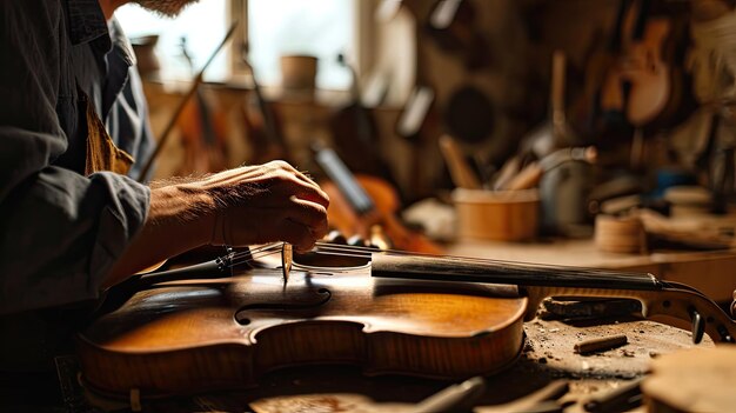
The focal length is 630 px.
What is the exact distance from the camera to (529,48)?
445 cm

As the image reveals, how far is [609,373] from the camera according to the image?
87 centimetres

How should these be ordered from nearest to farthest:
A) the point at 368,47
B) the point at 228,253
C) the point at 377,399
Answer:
the point at 377,399, the point at 228,253, the point at 368,47

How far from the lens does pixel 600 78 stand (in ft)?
12.4

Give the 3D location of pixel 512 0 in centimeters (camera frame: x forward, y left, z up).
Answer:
(432, -99, 141)

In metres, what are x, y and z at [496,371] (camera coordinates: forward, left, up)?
(0.85, -0.17, -0.22)

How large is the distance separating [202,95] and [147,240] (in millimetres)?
2101

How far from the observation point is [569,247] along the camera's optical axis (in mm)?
2371

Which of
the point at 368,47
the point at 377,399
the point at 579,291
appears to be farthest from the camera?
the point at 368,47

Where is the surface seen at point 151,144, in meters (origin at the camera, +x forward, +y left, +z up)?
(1.93, 0.67, 0.19)

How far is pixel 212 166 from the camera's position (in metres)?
2.86

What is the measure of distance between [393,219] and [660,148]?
77.8 inches

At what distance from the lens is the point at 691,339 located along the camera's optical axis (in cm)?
104

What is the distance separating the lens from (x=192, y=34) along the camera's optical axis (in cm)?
341

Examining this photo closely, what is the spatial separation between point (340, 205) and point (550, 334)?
5.04 feet

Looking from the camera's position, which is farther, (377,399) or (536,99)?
(536,99)

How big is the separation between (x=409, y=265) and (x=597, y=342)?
1.02 ft

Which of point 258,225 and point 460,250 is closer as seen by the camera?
point 258,225

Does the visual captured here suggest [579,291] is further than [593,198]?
No

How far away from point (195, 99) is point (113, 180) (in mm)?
2080

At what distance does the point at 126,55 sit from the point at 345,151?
2.09 m

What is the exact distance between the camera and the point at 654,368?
626 millimetres

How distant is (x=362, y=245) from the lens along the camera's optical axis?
1.32m
